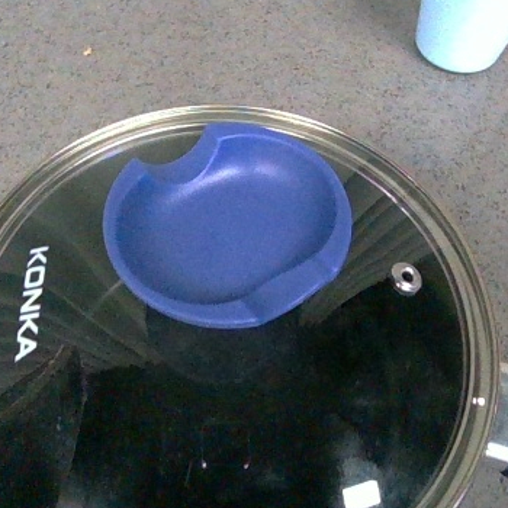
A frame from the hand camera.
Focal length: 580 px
Is the blue knob seen at (227, 227) on the left or right of the gripper as seen in the photo? Answer in a sentence.
In the photo, the blue knob seen at (227, 227) is found to the left of the gripper.

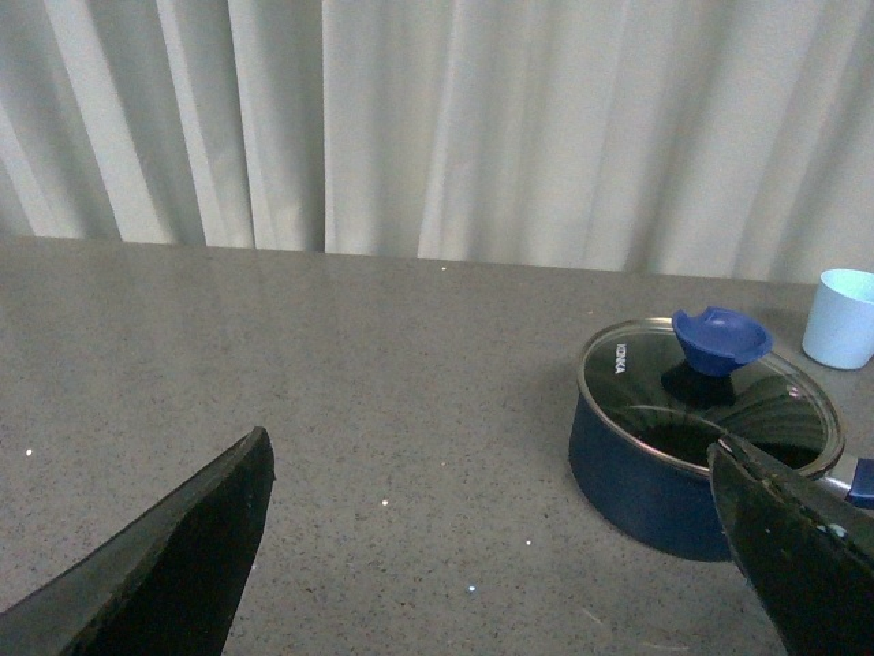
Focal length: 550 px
Is the pot seen at (642, 472) on the left or right of the gripper as seen in the photo? Answer in a sentence.
In the photo, the pot seen at (642, 472) is found to the right of the gripper.

